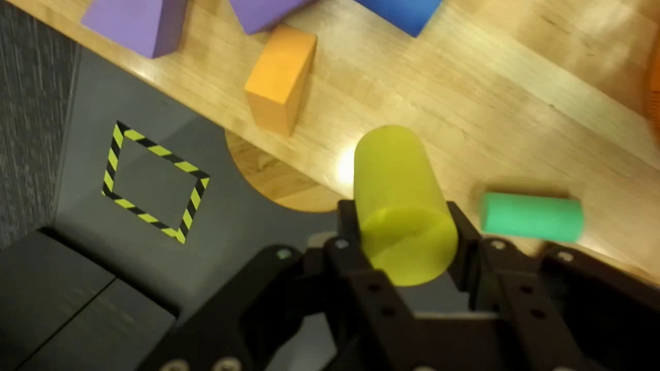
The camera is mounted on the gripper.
Could you estimate how far the spot at 261,344 is from the camera? Use a full sentence.
Answer:
The z-distance from the camera to the spot at 261,344 is 9.9 centimetres.
Let me know the depth of the spot at 384,63. Use a full sentence.
Answer:
The scene depth at the spot at 384,63 is 32.1 centimetres.
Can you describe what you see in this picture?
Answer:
A black gripper holds a yellow cylinder near the edge of a wooden table with purple, blue, orange and green blocks on it, above a grey floor with a black-and-yellow striped tape outline.
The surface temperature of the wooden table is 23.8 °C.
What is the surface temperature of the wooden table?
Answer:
23.8 °C
What depth would a depth sensor at the camera report for the green cylindrical block at 533,217? Use a full sentence.
Answer:
Along the camera's viewing axis, the green cylindrical block at 533,217 is 31.7 centimetres out.
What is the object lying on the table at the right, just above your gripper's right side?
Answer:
It is a green cylinder lying on its side.
What's nearer the camera in this picture, the spot at 390,259 or the spot at 645,172? Use a full sentence.
Answer:
Depth-wise, of the spot at 390,259 and the spot at 645,172, the nearer is the spot at 390,259.
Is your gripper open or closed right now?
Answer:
It is closed around a yellow cylindrical object.
